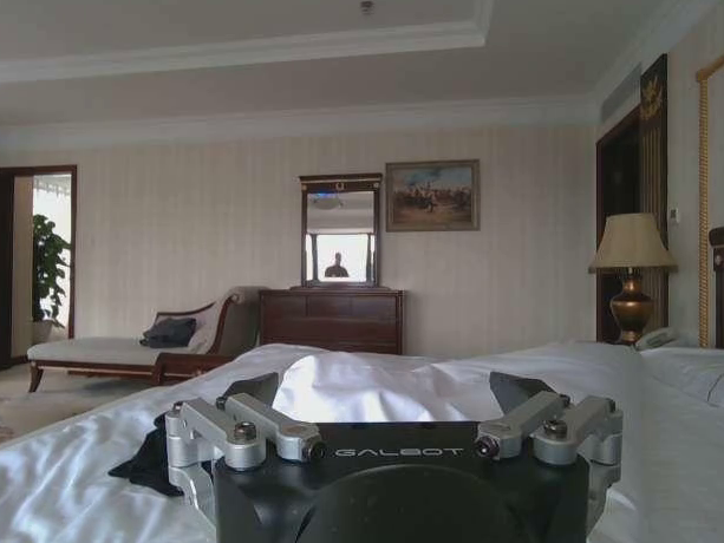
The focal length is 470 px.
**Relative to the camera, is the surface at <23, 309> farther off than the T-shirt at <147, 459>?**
yes

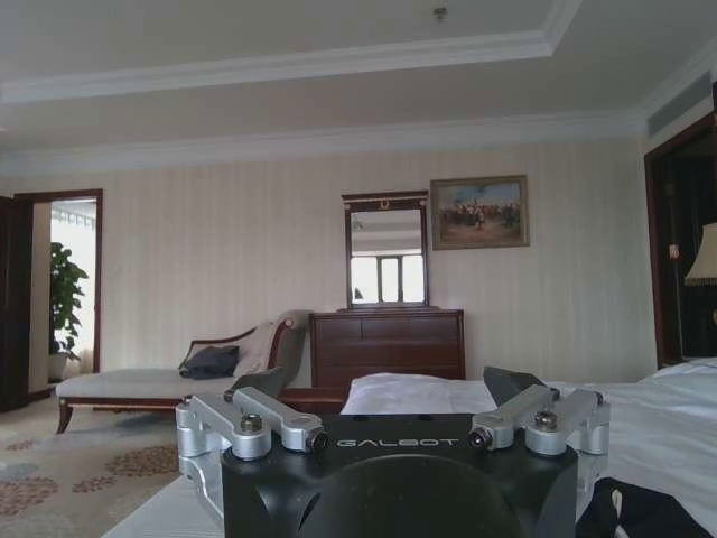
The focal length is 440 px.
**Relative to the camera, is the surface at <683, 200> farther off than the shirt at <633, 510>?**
yes

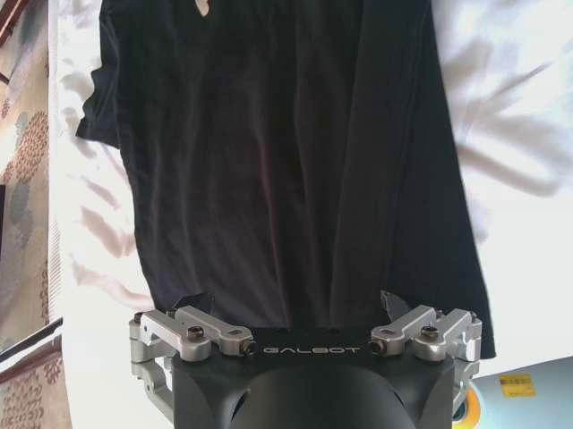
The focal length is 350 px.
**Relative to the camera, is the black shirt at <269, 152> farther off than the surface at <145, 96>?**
no

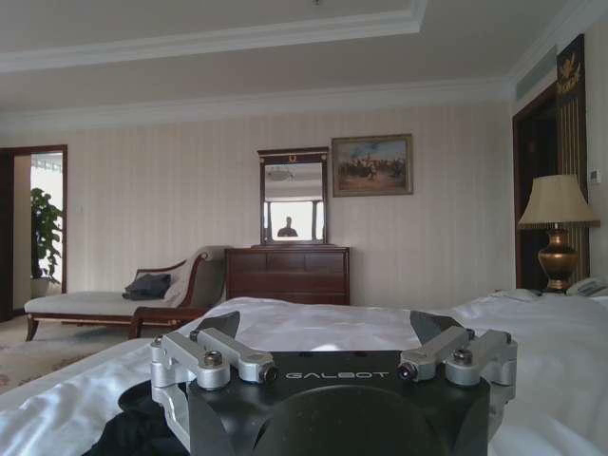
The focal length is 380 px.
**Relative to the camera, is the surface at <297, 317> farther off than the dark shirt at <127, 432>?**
yes

